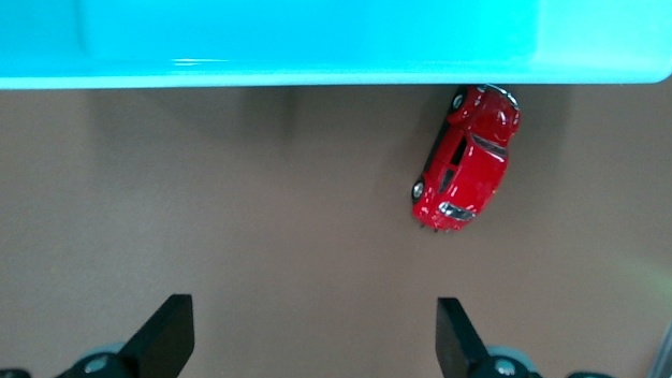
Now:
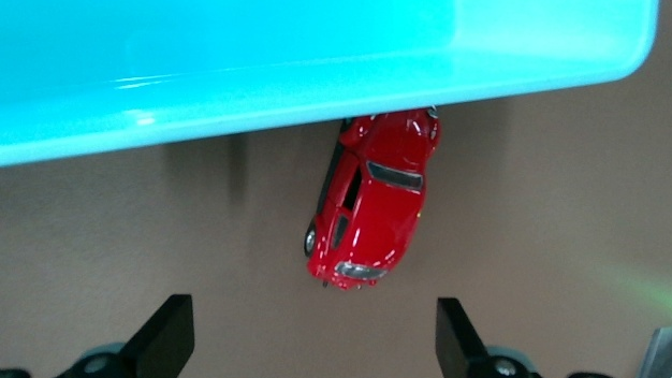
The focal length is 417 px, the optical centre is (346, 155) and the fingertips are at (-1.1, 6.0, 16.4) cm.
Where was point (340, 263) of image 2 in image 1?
[443, 203]
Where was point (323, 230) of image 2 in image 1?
[431, 181]
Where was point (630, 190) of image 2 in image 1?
[655, 191]
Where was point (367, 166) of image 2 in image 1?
[471, 136]
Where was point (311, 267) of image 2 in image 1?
[417, 209]
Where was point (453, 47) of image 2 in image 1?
[533, 61]
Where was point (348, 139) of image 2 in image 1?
[454, 118]
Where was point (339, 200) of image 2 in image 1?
[447, 159]
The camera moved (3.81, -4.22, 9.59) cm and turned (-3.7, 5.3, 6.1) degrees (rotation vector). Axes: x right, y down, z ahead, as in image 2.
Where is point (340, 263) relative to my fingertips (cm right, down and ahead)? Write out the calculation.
Same point in image 1: (443, 203)
Lens distortion: small
Corrected for the turn = (443, 203) rotated by (3.7, -5.3, -6.1) degrees = (406, 167)
Shift in y = 167 − 263 = -96 px
Pixels from centre = 167 − 155 = 12 px
Depth = (focal length × move down − pixels from centre × move ahead) / shift = (417 × (-4.22) − 12 × 9.59) / (-96) = (-1759.74 − 115.08) / (-96) = -1874.82 / (-96) = 19.5 cm
Right of the camera = (x − centre x) × depth / focal length = (340 − 346) × 19.5 / 417 = -0.3 cm
Down from the camera = (y − centre y) × depth / focal length = (263 − 155) × 19.5 / 417 = 5.1 cm
Offset = (right, down, depth) − fingertips = (-0.3, 5.1, 19.5) − (-1.1, 6.0, 16.4) = (0.8, -0.9, 3.1) cm
If I closed now, would that point be between the fingertips? no
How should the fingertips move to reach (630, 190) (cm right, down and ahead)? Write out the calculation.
Same point in image 1: (655, 191)
Lens distortion: small
Corrected for the turn = (655, 191) rotated by (3.7, -5.3, -6.1) degrees = (599, 134)
Shift in y = 134 − 190 = -56 px
Pixels from centre = 134 − 155 = -21 px
Depth = (focal length × move down − pixels from centre × move ahead) / shift = (417 × (-4.22) − (-21) × 9.59) / (-56) = (-1759.74 − (-201.39)) / (-56) = -1558.35 / (-56) = 27.8 cm
Right of the camera ≈ 19.2 cm
Down from the camera ≈ 2.4 cm
Offset = (right, down, depth) − fingertips = (19.2, 2.4, 27.8) − (-1.1, 6.0, 16.4) = (20.3, -3.6, 11.4) cm
If I closed now, would that point be between the fingertips? no
